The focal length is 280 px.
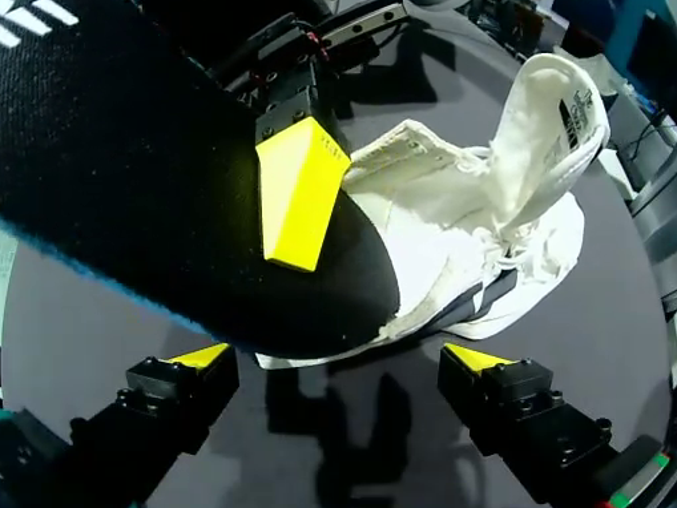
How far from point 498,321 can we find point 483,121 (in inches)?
9.75

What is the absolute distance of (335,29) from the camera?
0.303ft

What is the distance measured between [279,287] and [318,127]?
45mm

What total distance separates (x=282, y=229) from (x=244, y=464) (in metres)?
0.186

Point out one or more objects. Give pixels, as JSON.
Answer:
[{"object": "insole", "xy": [121, 170]}]

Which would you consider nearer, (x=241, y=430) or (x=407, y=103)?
(x=241, y=430)

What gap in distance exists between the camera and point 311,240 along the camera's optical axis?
76mm

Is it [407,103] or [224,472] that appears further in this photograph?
[407,103]

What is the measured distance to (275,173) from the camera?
71mm

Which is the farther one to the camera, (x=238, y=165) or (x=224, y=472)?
(x=224, y=472)

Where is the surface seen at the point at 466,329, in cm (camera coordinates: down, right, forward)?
(5.3, 8.8, 17.7)

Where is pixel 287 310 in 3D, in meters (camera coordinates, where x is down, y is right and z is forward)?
(0.015, -0.014, 0.074)

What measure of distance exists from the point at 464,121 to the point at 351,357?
0.285 m

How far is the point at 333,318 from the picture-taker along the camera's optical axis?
0.291 feet

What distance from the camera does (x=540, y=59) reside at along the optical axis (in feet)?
0.242

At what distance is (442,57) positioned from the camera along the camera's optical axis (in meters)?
0.358

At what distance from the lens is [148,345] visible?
7.39 inches

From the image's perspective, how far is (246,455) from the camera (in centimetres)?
15.5
